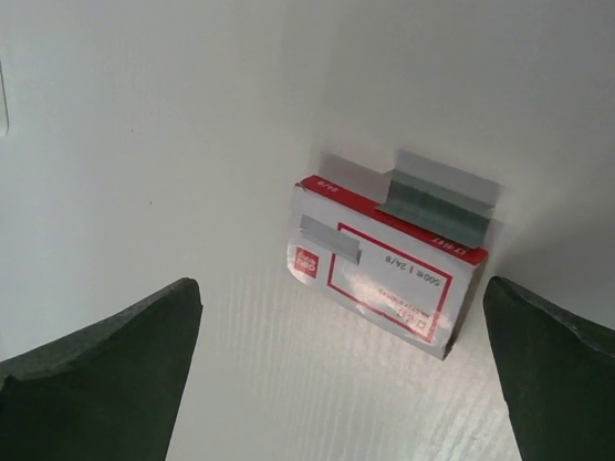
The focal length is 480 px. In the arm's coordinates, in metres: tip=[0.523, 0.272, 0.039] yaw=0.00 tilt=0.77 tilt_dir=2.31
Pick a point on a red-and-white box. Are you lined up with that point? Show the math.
Red-and-white box: at (386, 269)
Where the gripper would land if lowered vertically: (365, 269)
Error right in the image ≈ 0.008 m
Error up in the image ≈ 0.002 m
Image right, in the arm's axes = (cos(yaw), sin(yaw)) = (cos(0.00), sin(0.00)) = (1.000, 0.000)
Image up, in the arm's axes = (-sin(yaw), cos(yaw)) = (0.000, 1.000)
Move = error right * image right + error up * image up = 0.008 * (1.000, 0.000) + 0.002 * (0.000, 1.000) = (0.008, 0.002) m
Target = tip + move = (0.523, 0.272) + (0.008, 0.002) = (0.531, 0.274) m
Distance to move = sqrt(0.008^2 + 0.002^2) = 0.008 m
Lined up (within 0.02 m)? 0.008 < 0.02, so yes
